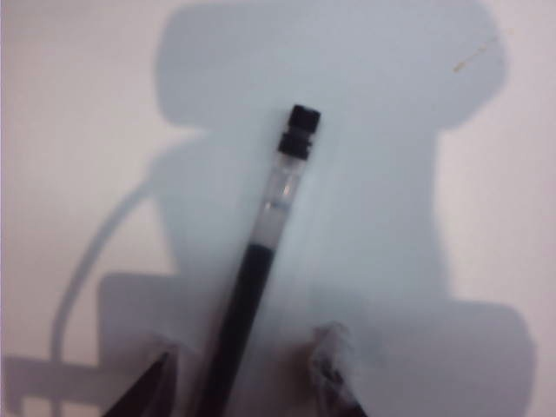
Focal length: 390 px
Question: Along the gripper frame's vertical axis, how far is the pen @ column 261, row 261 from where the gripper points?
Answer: Up by 1.7 centimeters

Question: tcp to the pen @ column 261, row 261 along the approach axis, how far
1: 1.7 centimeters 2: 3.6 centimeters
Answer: 1

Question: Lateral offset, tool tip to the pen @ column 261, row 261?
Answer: Right by 0.3 centimeters

